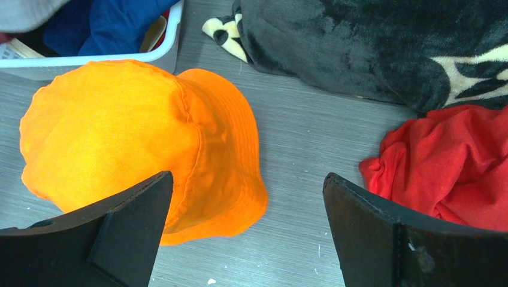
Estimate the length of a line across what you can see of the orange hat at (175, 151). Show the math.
True size ~ 20.6 cm
Endpoints: (24, 157), (258, 148)
Size in pixels = sqrt((258 - 24)**2 + (157 - 148)**2) = 234 px
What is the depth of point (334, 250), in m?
0.352
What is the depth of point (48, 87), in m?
0.199
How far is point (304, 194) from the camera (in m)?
0.377
